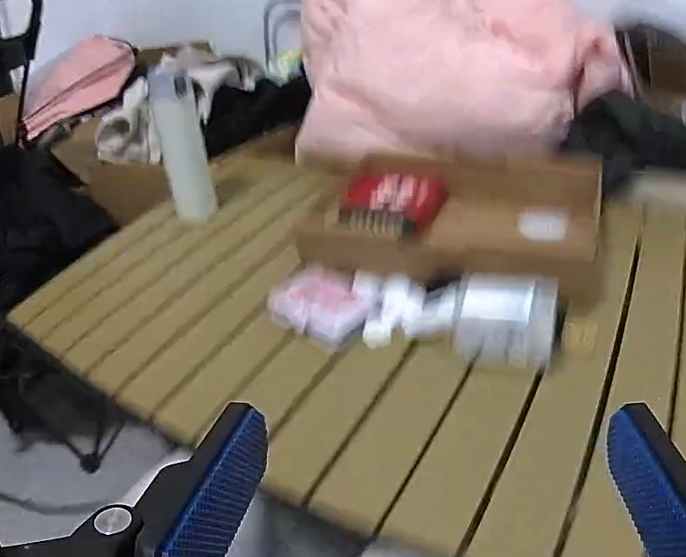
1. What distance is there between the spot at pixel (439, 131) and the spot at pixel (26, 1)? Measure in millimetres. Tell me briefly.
I'd say 1636 mm.
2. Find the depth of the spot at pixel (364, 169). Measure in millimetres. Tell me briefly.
About 721 mm from the camera.
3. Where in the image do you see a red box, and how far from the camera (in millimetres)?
(394, 195), 673 mm
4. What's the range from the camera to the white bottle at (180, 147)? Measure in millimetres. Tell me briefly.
I'd estimate 714 mm.
